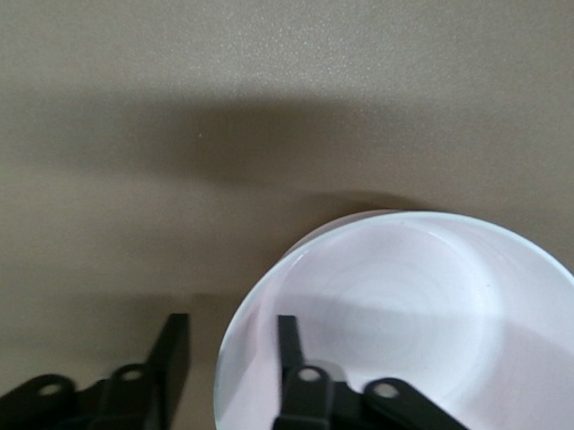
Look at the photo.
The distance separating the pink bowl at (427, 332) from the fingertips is 0.077 m.
